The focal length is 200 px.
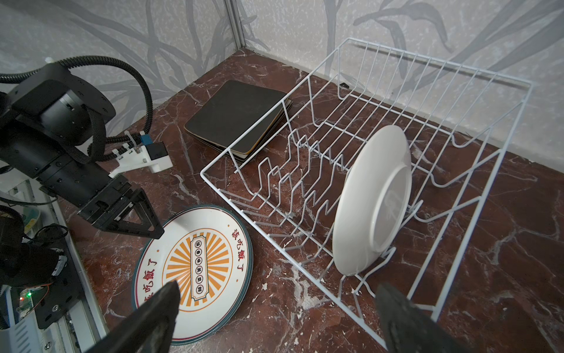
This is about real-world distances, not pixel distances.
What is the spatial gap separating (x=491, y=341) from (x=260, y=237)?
345mm

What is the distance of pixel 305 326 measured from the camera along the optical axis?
295 millimetres

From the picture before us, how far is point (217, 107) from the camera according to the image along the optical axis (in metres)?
0.52

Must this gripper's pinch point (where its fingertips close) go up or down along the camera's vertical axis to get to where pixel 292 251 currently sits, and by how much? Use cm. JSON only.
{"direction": "down", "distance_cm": 7.2}

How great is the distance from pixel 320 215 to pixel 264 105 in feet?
0.94

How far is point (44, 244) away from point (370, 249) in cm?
61.4

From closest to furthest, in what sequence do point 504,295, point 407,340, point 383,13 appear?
point 407,340 < point 504,295 < point 383,13

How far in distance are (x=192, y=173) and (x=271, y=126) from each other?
0.708 feet

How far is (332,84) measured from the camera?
564 mm

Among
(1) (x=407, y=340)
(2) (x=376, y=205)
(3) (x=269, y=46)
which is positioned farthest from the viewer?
(3) (x=269, y=46)

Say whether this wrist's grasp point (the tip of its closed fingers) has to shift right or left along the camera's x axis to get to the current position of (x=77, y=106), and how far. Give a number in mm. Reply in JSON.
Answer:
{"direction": "left", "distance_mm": 223}

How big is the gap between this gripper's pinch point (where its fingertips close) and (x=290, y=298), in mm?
258

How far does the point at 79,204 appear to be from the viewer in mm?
261

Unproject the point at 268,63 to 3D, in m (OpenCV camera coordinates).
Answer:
(-0.019, -0.361, 0.669)

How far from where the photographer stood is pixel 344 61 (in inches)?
21.78

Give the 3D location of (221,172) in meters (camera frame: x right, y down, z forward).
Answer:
(-0.125, -0.011, 0.462)

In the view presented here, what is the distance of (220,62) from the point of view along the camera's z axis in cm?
78.1

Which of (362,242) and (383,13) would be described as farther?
(383,13)

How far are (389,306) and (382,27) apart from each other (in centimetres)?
55.2

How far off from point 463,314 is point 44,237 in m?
0.76

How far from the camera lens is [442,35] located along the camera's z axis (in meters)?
0.39

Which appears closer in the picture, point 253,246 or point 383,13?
point 253,246

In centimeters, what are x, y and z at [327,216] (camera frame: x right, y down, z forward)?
(10.0, 6.8, 37.3)

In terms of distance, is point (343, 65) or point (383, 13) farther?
point (343, 65)

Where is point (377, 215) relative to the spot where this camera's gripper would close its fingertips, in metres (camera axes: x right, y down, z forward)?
(0.120, -0.010, 0.133)

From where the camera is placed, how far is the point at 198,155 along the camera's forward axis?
1.638 ft

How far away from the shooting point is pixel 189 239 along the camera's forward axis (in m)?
0.37
